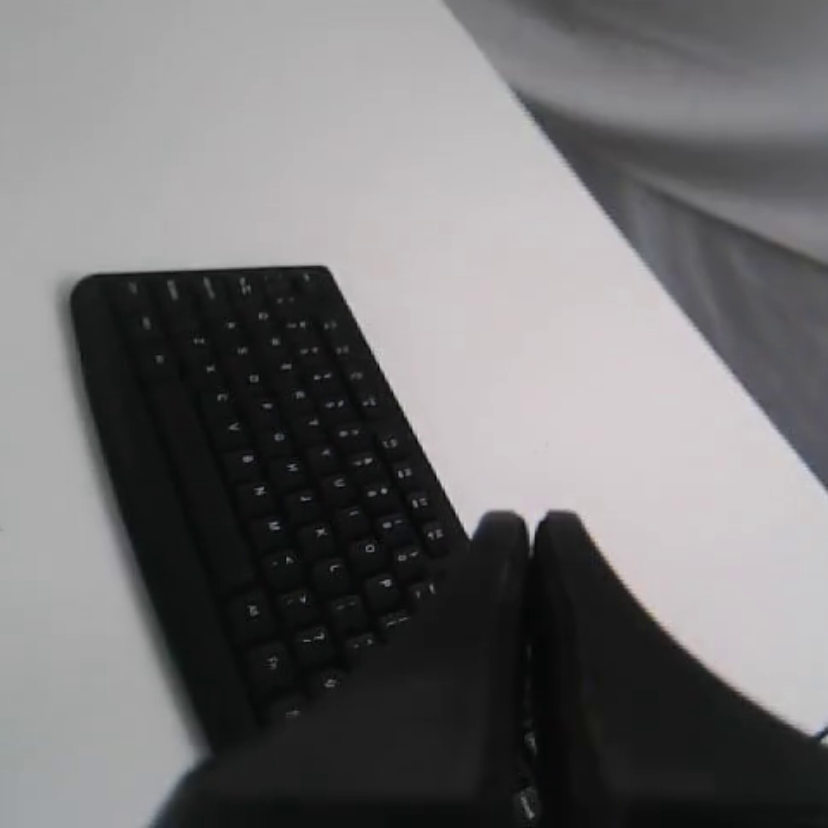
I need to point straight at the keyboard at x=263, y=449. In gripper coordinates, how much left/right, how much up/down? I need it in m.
left by 0.123 m, down by 0.103 m
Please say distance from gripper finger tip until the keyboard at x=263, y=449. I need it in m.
around 0.319 m
